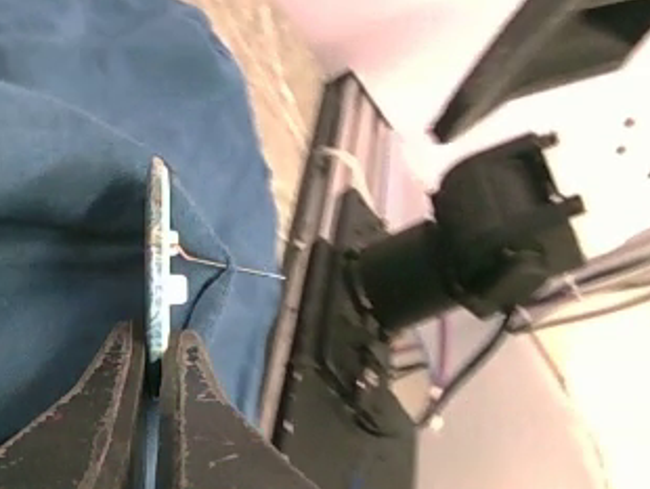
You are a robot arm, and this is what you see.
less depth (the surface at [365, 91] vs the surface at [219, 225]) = surface at [219, 225]
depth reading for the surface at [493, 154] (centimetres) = 51.0
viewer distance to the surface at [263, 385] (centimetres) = 43.8
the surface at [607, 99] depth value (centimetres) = 50.2
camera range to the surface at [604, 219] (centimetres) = 48.8
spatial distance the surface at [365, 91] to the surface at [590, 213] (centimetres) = 35.9
